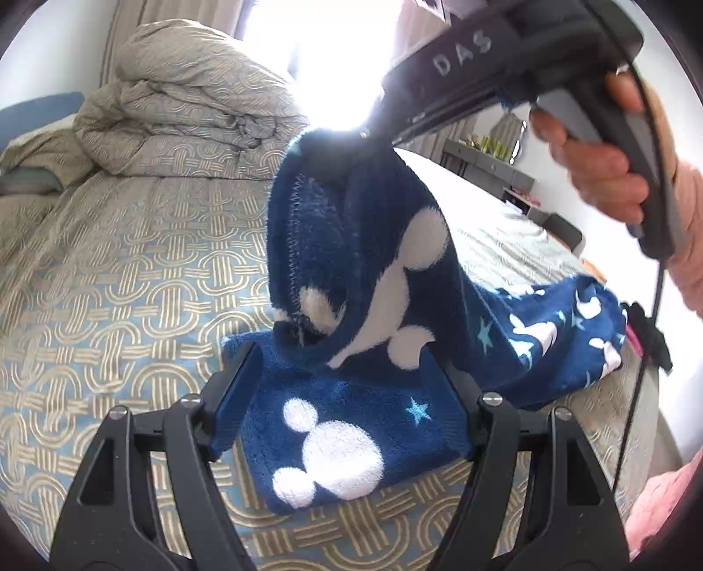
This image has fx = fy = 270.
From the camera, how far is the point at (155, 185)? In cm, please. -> I'd estimate 45.3 cm.
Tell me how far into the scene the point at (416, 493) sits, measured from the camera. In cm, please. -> About 15.2 cm from the camera.
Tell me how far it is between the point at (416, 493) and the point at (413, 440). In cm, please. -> Around 4.5 cm.
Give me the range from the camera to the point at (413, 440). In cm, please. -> Approximately 18.1 cm.
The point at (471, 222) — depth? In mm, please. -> Roughly 661 mm.
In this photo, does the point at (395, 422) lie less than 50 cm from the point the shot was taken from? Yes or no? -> Yes.
